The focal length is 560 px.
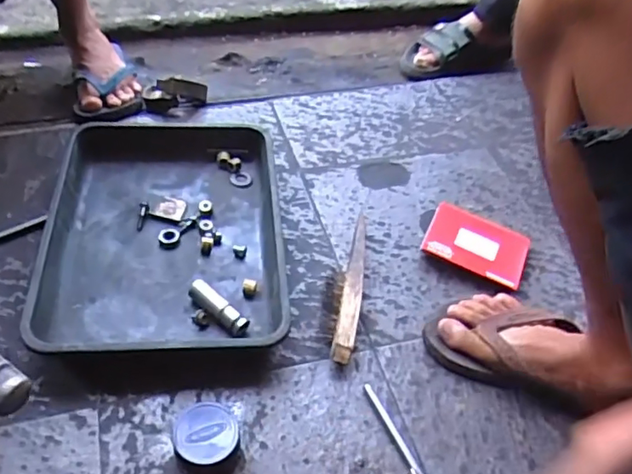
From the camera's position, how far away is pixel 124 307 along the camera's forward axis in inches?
24.22

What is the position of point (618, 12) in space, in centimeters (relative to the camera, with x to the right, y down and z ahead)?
(18.4, -13.7, 35.9)

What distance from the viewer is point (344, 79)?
1.009m

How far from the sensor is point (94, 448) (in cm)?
51.7

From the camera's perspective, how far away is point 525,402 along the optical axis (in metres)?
0.599

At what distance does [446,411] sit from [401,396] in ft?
0.152

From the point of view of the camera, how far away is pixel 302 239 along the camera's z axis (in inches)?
28.09

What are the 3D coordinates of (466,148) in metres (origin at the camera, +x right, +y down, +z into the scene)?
(0.226, -0.133, 0.866)

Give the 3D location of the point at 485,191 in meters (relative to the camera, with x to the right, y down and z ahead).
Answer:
(0.237, -0.064, 0.808)

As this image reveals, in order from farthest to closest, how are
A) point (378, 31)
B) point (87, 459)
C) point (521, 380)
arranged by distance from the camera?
1. point (378, 31)
2. point (521, 380)
3. point (87, 459)

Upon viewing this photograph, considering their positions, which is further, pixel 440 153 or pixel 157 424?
pixel 440 153

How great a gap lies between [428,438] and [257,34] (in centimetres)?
86.6

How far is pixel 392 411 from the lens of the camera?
57.8 cm

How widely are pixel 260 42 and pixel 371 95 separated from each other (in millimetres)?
312

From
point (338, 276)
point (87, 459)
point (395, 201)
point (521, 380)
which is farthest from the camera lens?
point (395, 201)

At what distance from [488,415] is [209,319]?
31.0cm

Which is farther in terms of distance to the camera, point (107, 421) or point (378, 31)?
point (378, 31)

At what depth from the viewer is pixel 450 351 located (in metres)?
0.607

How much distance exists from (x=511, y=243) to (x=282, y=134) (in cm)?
36.3

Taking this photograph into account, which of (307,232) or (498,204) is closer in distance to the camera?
(307,232)

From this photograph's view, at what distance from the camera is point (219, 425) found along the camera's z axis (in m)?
0.503

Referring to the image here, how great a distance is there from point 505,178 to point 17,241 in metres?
0.669

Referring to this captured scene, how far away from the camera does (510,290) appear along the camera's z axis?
68.7 centimetres
